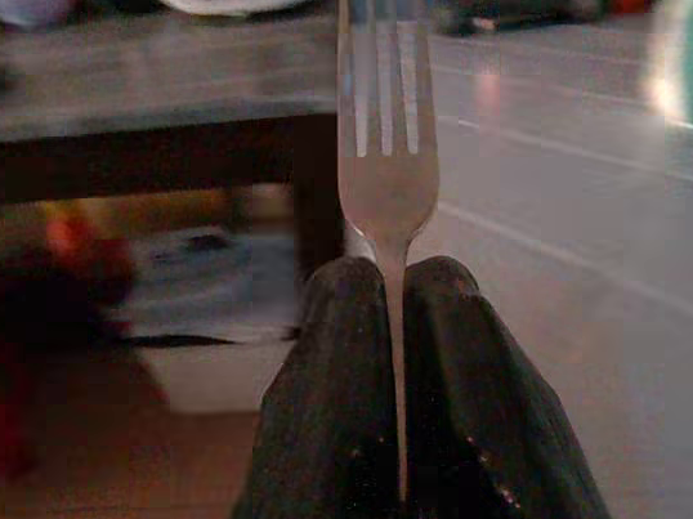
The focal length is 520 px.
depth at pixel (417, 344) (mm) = 76
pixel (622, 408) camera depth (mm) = 160
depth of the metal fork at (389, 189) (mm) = 113
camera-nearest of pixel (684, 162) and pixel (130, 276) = pixel (684, 162)
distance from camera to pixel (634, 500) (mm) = 137
